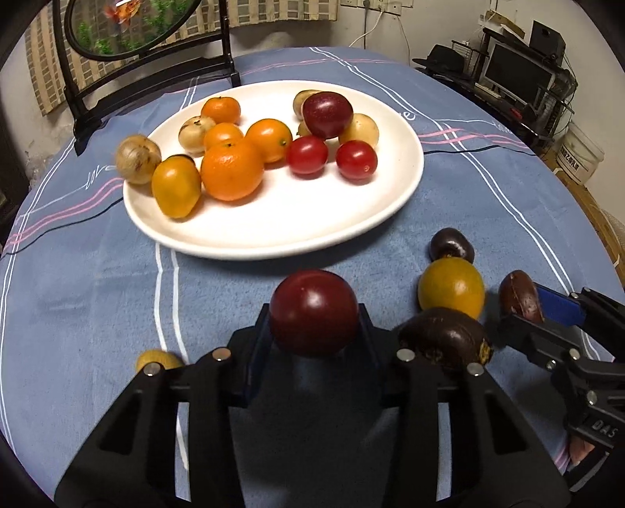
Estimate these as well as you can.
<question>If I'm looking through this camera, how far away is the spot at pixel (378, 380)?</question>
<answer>7.0 cm.</answer>
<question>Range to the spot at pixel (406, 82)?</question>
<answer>33.4 cm.</answer>
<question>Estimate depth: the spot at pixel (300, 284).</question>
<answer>9.8 cm.</answer>
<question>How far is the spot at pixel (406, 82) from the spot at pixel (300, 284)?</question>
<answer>43.0 cm.</answer>
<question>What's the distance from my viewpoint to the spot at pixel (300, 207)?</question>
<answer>16.5 cm.</answer>
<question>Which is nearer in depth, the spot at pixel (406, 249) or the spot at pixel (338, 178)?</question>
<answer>The spot at pixel (406, 249).</answer>
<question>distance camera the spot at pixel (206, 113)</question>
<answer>20.2 cm.</answer>
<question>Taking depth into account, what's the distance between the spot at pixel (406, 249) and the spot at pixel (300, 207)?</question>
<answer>7.7 cm.</answer>
